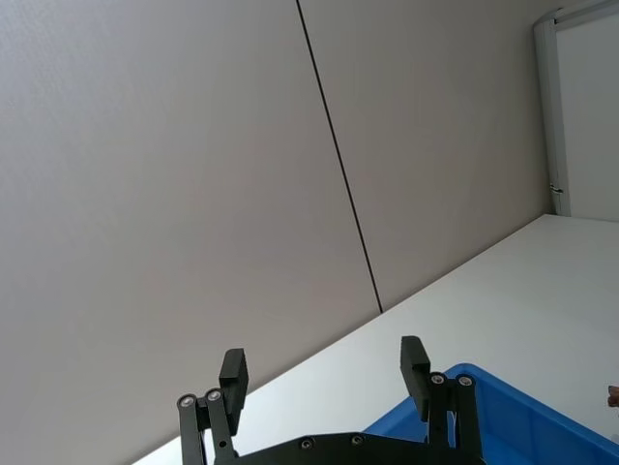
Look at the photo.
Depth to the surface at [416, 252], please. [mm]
623mm
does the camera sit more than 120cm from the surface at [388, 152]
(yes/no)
no
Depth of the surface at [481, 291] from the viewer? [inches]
22.9in
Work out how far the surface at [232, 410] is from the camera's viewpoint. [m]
0.156m
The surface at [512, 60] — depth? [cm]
64.8cm
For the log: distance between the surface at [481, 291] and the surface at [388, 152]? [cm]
25.5cm
